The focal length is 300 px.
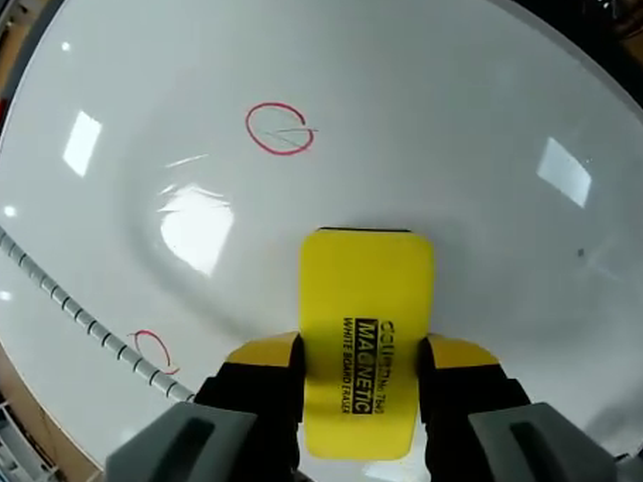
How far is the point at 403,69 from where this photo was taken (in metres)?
0.13

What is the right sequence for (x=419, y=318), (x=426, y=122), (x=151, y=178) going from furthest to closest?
(x=151, y=178), (x=426, y=122), (x=419, y=318)

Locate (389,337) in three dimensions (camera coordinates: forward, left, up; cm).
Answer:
(11.1, -2.6, -3.8)

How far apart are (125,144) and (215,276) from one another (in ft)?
0.35

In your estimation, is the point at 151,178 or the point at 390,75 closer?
the point at 390,75

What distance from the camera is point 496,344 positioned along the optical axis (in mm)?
138

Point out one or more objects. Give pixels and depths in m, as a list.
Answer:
- eraser (366,315): 0.112 m

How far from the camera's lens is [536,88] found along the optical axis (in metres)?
0.12

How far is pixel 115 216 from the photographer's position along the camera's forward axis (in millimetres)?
161

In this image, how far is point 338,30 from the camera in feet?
0.45

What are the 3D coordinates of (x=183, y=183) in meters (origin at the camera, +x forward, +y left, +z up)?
(0.153, 0.079, 0.030)

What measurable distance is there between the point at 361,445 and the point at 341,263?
0.285 ft

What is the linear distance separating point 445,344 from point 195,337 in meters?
0.14

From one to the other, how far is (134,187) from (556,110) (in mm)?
261

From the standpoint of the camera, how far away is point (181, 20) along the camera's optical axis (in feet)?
0.48

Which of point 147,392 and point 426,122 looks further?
point 147,392

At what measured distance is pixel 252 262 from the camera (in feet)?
0.49

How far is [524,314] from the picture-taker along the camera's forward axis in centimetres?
13.5
